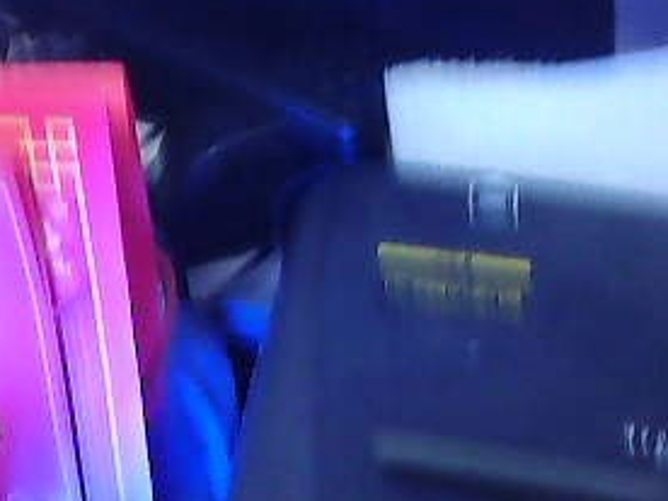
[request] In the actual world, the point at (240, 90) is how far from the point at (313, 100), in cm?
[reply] roughly 4.7 cm
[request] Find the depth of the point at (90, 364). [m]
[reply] The point at (90, 364) sits about 0.526 m away.
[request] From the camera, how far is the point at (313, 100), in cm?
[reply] It's 67.9 cm away.
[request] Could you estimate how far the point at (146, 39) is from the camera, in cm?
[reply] It's 71.9 cm away.
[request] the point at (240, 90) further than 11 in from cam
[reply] Yes.
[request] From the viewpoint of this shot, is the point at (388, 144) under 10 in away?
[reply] No.
